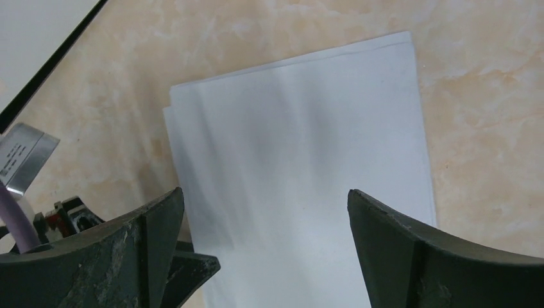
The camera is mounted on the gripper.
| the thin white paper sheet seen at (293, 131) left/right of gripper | Right. |
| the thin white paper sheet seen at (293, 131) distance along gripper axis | 0.09 m. |
